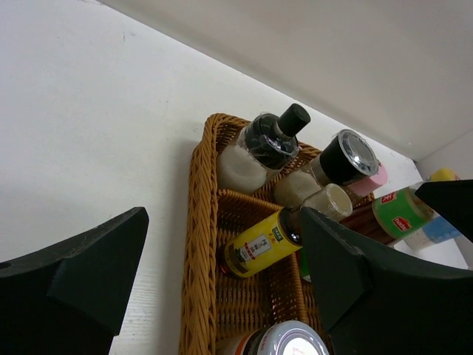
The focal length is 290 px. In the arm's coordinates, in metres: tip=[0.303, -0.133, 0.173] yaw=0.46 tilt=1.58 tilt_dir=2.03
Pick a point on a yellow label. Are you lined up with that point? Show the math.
Yellow label: pixel (263, 244)
Going straight down, the gripper lands at: (132, 300)
Offset right in the picture: about 0.084 m
Offset up in the picture: about 0.040 m
Picture right, in the arm's axes = (cos(yaw), sin(yaw)) = (cos(0.46), sin(0.46)) = (0.896, 0.444)
Picture up, in the arm's axes = (-sin(yaw), cos(yaw)) = (-0.444, 0.896)
Move = offset right * picture right + offset up * picture up = 0.084 * (0.896, 0.444) + 0.040 * (-0.444, 0.896) = (0.058, 0.073) m
New position = tip + move = (0.303, -0.133) + (0.058, 0.073) = (0.361, -0.060) m
Length of the move = sqrt(0.058^2 + 0.073^2) = 0.093 m
Lined up (within 0.02 m)? 0.093 >= 0.02, so no
